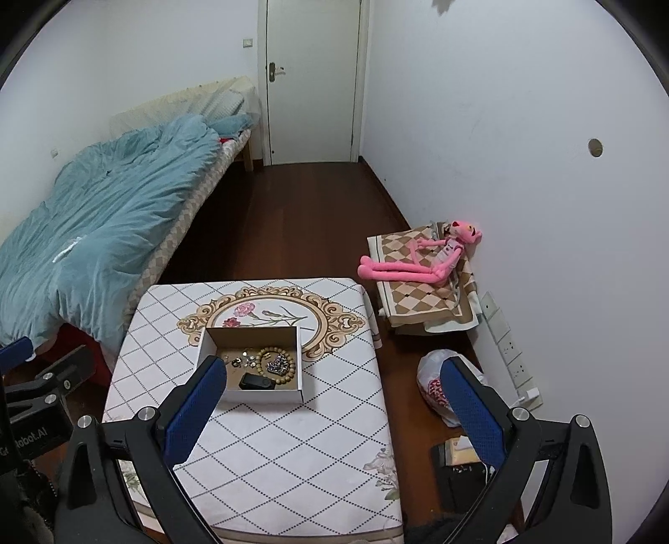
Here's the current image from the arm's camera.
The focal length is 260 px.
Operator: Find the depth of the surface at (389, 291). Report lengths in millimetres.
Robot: 921
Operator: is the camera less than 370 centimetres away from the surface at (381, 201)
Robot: yes
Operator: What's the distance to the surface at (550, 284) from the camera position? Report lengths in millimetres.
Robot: 505
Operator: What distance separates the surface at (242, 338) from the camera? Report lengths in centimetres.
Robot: 45.6
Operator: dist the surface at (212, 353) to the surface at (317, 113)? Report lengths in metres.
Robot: 2.287
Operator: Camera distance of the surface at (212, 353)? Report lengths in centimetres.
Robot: 44.5
